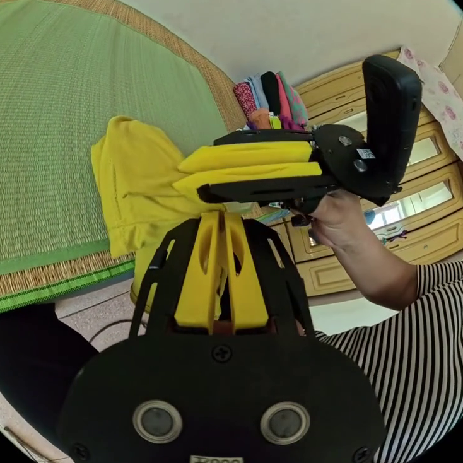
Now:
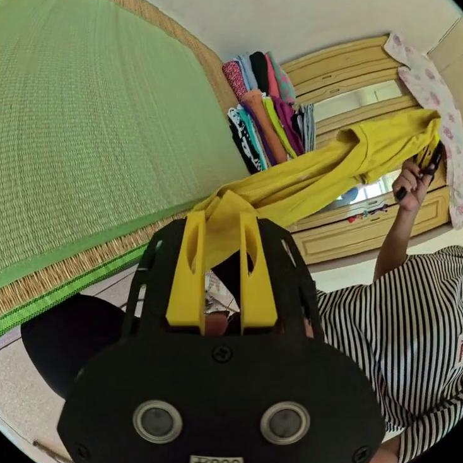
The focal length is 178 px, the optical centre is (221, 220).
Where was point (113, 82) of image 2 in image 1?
[96, 98]
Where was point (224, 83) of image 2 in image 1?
[233, 104]
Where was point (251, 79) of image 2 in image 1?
[262, 99]
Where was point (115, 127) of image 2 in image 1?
[88, 143]
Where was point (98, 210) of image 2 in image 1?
[52, 230]
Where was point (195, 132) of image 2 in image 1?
[187, 151]
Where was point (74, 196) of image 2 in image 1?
[31, 213]
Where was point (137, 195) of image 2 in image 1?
[99, 216]
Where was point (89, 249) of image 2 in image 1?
[37, 268]
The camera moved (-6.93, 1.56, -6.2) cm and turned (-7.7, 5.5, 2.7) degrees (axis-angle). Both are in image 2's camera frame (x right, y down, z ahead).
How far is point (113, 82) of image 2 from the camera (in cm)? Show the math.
Match in image 1: (96, 98)
Lens distortion: too large to triangulate
Depth by eye ≈ 26.3 cm
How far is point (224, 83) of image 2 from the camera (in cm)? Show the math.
Match in image 1: (233, 104)
Lens distortion: too large to triangulate
Depth by eye ≈ 97.6 cm
